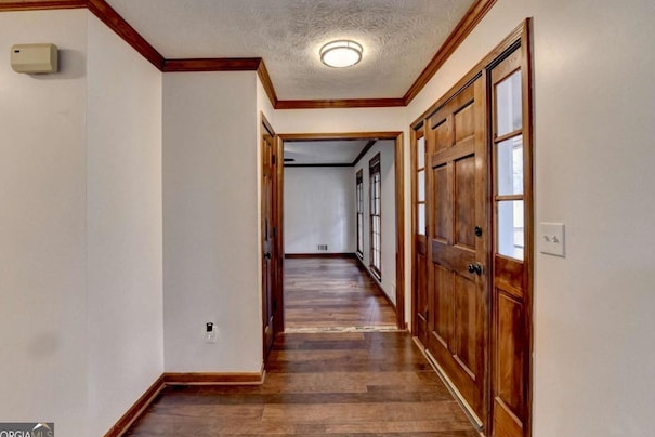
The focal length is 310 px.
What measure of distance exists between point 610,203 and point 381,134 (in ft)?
7.84

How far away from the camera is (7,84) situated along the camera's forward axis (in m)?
1.55

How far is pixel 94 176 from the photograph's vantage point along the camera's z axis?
1.62m

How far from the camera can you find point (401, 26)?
6.17 feet

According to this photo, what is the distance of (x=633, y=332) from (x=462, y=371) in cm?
130

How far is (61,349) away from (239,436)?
1.05 m

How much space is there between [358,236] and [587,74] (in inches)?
258

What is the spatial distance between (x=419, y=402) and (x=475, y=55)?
2.19 metres

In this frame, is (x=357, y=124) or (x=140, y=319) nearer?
(x=140, y=319)

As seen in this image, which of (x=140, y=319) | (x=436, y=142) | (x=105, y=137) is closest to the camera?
(x=105, y=137)

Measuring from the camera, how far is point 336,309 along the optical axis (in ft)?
12.9

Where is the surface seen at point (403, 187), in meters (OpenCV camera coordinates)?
(0.78, -0.32, 3.17)

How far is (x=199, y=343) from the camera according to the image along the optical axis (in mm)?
2353

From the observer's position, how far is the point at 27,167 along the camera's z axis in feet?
5.11

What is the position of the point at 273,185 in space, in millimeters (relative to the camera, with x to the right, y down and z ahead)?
(-530, -328, 3060)

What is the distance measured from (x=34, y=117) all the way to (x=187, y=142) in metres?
0.87

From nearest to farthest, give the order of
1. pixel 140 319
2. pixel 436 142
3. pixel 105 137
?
pixel 105 137 < pixel 140 319 < pixel 436 142

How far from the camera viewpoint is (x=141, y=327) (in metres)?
2.06

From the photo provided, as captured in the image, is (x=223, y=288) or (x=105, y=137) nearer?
(x=105, y=137)

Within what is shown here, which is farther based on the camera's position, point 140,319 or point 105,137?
point 140,319

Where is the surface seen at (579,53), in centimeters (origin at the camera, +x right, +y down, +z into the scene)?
(88, -58, 107)

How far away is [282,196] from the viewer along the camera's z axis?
3.14 m

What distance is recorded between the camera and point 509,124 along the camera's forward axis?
154 cm
